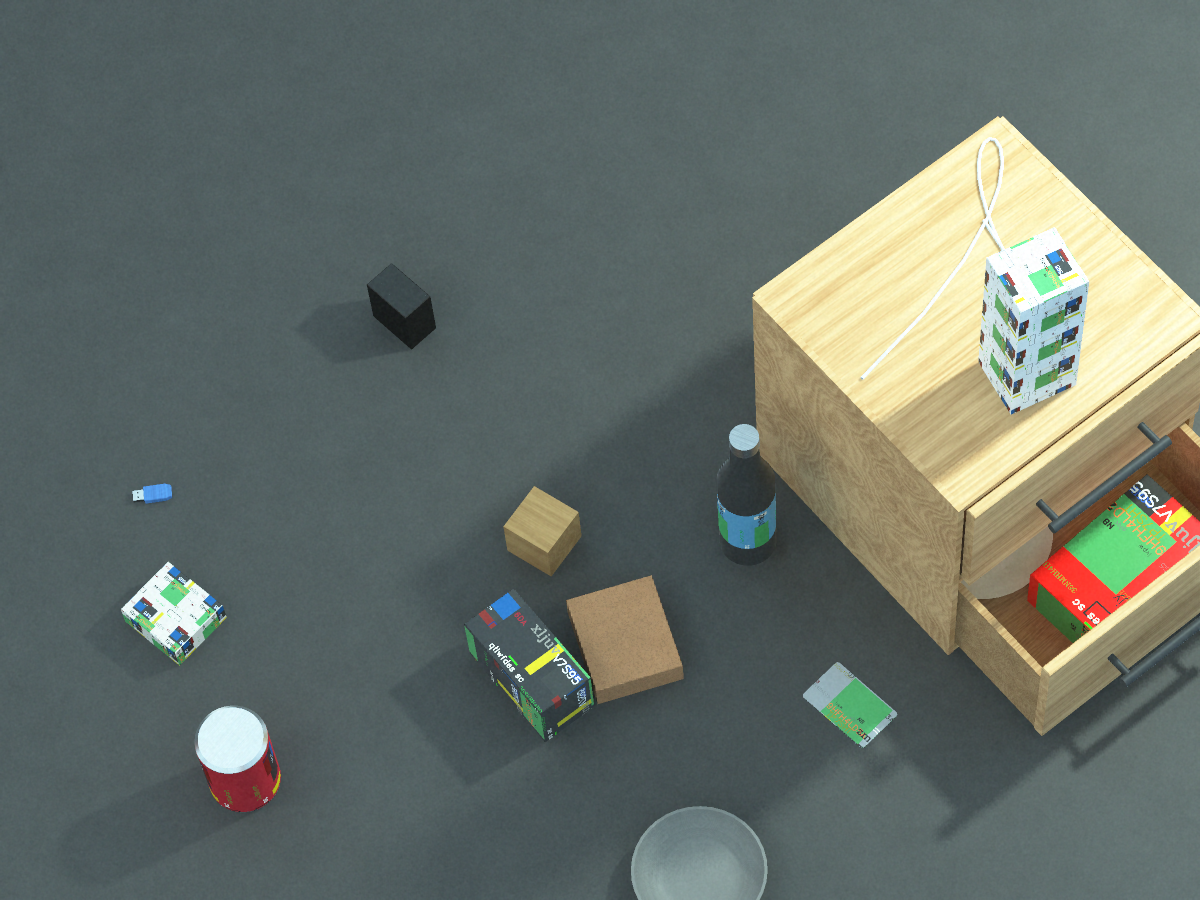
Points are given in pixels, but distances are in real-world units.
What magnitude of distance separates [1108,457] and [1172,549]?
17.0cm

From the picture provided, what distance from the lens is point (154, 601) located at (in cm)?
389.4

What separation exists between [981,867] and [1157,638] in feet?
0.994

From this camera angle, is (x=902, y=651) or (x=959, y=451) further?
(x=902, y=651)

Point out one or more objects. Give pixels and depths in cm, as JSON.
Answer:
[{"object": "card", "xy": [850, 705], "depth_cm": 383.2}, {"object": "USB stick", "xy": [153, 493], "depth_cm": 398.1}]

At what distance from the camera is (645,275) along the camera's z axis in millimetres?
4084

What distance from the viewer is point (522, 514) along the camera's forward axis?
389.2 cm

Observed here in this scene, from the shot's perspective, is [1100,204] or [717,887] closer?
[717,887]

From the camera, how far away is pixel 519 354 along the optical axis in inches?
159.30

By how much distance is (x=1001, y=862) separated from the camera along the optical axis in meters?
3.745

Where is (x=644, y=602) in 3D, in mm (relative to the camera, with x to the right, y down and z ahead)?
(46, 158, 3862)

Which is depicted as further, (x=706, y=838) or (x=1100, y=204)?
(x=1100, y=204)

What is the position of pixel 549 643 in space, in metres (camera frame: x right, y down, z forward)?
(-0.051, 0.197, 3.802)

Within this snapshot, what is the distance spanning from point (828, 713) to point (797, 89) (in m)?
0.764

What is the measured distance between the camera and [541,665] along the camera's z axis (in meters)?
3.791

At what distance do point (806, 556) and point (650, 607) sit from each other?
18.1 cm

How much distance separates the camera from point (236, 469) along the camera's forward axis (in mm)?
3998

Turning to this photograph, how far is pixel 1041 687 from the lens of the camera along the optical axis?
3.706 meters
